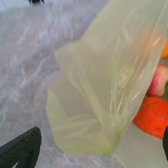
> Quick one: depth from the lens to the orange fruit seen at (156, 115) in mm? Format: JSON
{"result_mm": 197}
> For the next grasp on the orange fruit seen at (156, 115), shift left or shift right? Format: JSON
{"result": "right"}
